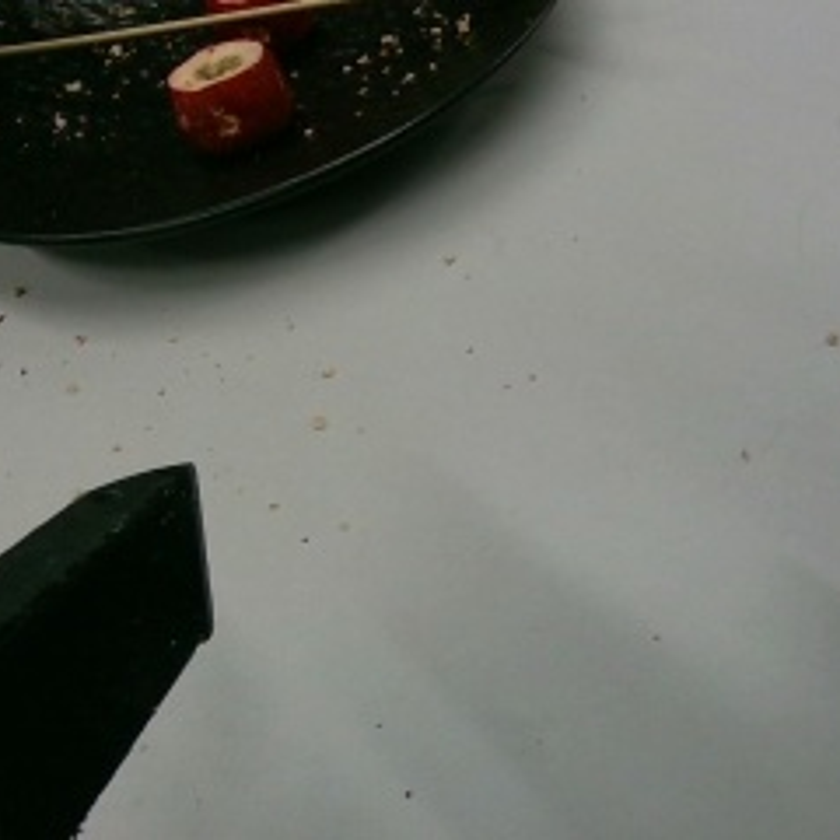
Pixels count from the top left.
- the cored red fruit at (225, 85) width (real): 1.1in
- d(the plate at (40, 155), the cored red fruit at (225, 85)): 2.7in
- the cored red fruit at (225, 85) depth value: 7.3in
